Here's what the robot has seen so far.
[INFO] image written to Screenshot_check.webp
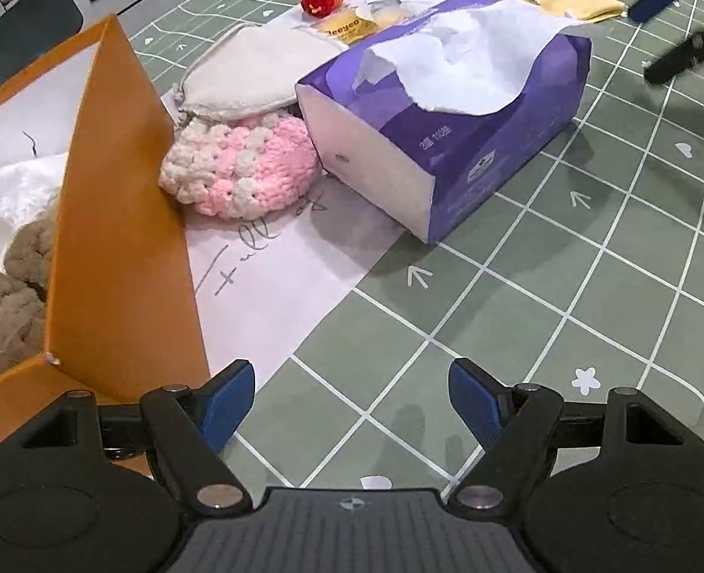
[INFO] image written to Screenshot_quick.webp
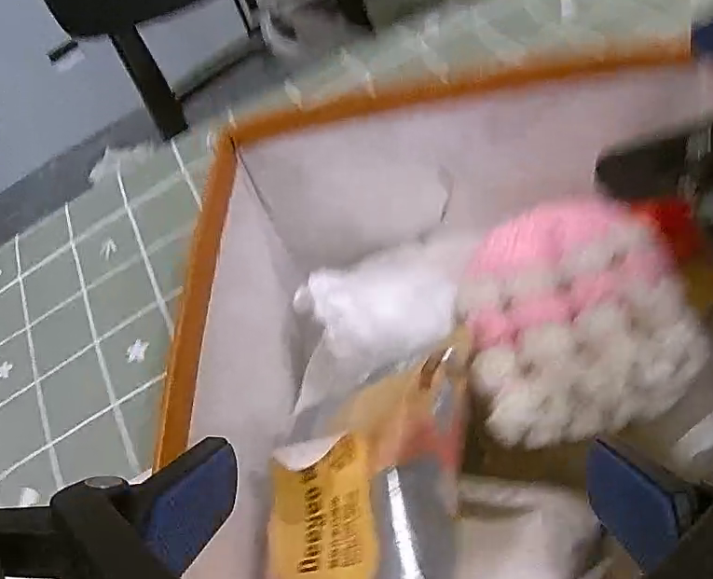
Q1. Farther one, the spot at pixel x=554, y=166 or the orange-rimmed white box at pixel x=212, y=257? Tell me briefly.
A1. the spot at pixel x=554, y=166

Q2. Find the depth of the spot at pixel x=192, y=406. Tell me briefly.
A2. The spot at pixel x=192, y=406 sits about 0.23m away.

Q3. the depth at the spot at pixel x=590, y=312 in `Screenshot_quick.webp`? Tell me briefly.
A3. Around 0.23m.

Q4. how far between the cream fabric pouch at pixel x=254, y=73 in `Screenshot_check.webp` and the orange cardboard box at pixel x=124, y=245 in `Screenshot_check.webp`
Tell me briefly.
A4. About 0.18m.

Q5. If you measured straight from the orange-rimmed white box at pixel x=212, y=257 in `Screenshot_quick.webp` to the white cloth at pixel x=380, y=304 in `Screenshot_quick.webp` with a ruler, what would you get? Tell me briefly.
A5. Approximately 0.07m.

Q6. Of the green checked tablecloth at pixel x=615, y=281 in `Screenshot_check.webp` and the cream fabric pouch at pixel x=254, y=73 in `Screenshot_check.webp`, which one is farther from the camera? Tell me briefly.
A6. It would be the cream fabric pouch.

